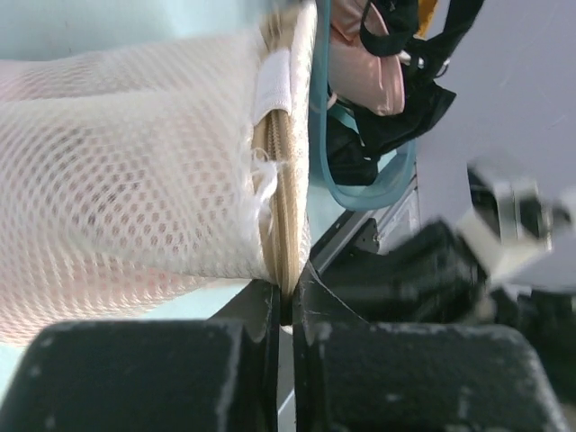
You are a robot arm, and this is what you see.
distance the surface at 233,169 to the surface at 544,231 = 19 centimetres
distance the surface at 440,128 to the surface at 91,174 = 67 centimetres
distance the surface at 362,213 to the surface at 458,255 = 36 centimetres
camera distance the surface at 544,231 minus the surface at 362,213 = -39 centimetres
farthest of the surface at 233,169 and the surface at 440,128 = The surface at 440,128
